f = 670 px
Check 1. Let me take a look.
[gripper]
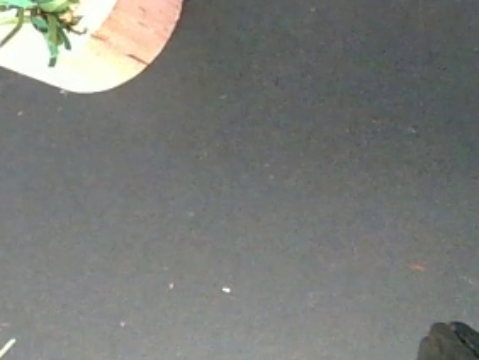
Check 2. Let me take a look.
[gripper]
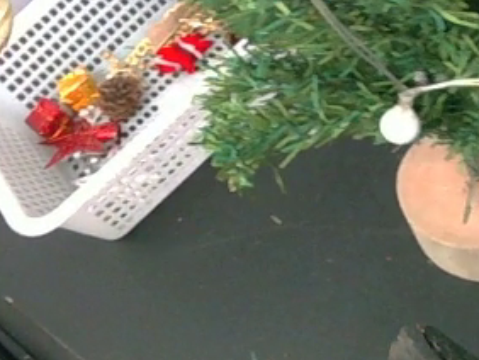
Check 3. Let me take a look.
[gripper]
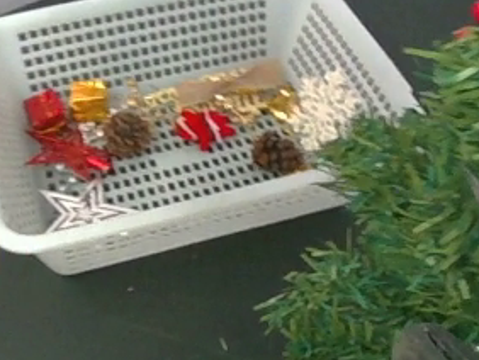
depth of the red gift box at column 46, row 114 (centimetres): 61.0
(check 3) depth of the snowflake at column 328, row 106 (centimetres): 62.0
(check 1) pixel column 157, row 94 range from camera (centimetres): 30.2
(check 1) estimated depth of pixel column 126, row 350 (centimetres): 29.5
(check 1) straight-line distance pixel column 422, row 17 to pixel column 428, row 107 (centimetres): 3.6
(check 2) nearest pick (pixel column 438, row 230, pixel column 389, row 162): pixel column 438, row 230
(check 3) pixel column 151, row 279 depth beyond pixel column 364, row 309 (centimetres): 24.1
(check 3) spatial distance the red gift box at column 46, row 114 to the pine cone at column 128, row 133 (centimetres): 8.2
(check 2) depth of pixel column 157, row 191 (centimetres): 55.8
